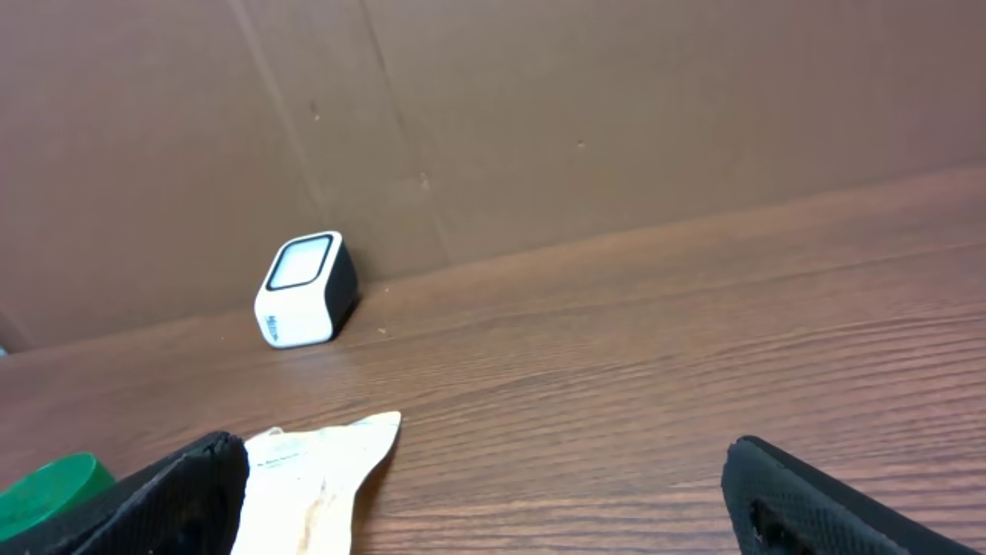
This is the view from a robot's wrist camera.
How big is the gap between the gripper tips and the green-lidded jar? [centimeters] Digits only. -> 33.7
